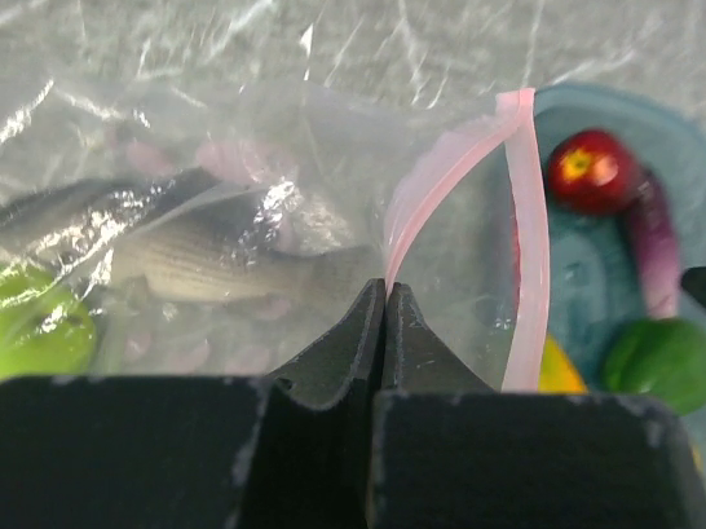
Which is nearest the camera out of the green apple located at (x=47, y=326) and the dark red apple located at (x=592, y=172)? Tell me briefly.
Going with the green apple.
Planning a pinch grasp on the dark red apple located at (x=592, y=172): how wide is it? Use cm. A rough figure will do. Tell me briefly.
Looks like 8 cm.
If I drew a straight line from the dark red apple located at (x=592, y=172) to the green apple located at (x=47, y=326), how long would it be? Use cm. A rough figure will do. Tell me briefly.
Straight line: 38 cm.
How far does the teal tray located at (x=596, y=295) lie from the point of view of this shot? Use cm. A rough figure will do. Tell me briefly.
Estimated at 47 cm.
